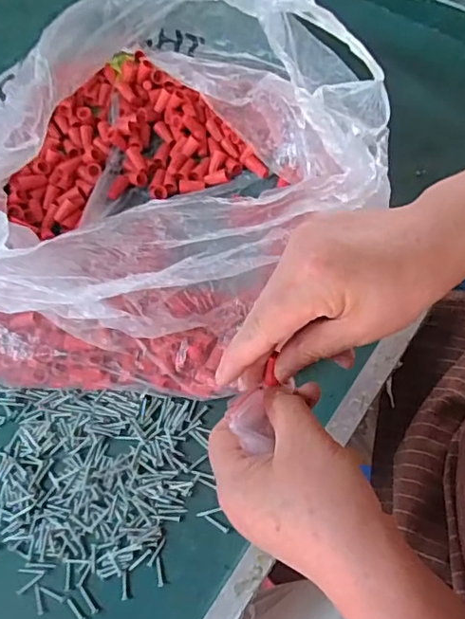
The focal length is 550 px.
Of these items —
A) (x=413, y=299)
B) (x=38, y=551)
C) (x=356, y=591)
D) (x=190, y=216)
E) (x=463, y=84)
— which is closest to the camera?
(x=356, y=591)

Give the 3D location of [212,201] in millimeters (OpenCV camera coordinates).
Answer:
(-10, -64, 357)

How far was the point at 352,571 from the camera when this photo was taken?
0.226m

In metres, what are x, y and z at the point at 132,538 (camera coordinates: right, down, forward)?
(-0.069, 0.166, 0.389)

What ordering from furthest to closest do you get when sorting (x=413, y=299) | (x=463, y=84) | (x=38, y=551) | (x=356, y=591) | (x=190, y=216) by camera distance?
1. (x=463, y=84)
2. (x=38, y=551)
3. (x=190, y=216)
4. (x=413, y=299)
5. (x=356, y=591)

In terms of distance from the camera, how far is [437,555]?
0.350 meters

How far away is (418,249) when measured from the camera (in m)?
0.272

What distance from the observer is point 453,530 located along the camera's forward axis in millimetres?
338

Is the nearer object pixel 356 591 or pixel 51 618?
pixel 356 591

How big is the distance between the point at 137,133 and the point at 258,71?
0.403ft

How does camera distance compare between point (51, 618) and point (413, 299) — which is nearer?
point (413, 299)

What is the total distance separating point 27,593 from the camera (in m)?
0.384

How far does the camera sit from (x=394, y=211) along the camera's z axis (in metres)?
0.305

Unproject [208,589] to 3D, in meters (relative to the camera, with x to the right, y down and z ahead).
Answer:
(-0.015, 0.198, 0.372)

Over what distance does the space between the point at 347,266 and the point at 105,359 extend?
0.223 metres

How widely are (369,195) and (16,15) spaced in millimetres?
457

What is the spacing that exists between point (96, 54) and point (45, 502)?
382 millimetres

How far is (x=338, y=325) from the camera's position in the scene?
286 mm

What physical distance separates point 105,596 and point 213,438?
0.166 m

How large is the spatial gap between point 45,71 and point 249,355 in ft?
1.098

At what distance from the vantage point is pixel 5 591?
0.386 metres

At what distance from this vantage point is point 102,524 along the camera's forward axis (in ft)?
1.297
